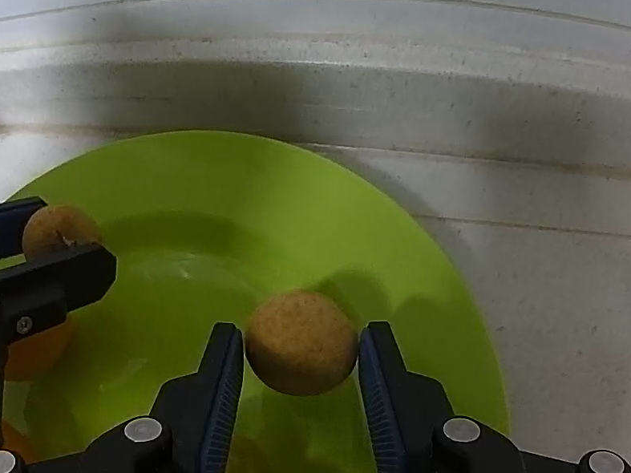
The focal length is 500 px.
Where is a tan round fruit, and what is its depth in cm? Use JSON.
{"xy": [300, 341], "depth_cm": 11.5}
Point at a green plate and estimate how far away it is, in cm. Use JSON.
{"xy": [211, 221], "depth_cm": 17.5}
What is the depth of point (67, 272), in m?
0.12
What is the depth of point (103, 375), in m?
0.16
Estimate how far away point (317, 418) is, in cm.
13.9
